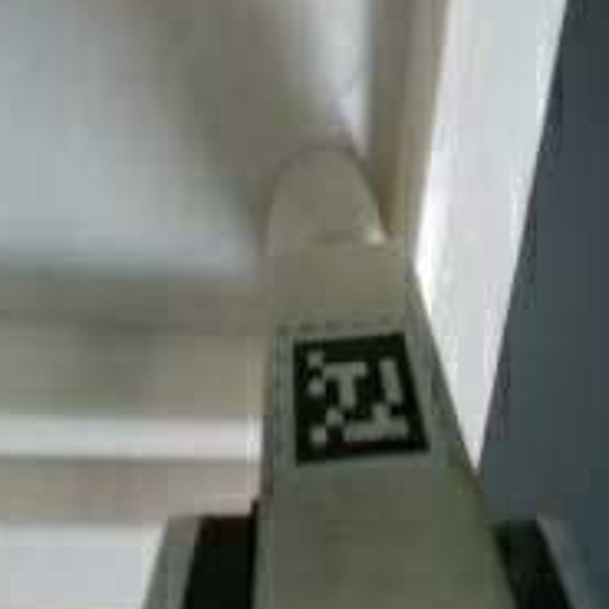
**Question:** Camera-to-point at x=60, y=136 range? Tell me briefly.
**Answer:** 5.4 inches or so.

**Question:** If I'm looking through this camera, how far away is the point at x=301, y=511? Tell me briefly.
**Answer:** 2.7 inches from the camera.

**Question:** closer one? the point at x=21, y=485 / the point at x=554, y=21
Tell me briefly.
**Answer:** The point at x=554, y=21, it seems.

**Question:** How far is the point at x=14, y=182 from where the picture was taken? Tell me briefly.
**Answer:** 5.5 inches.

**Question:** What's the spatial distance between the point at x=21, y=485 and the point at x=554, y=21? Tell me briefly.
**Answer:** Straight line: 5.8 inches.

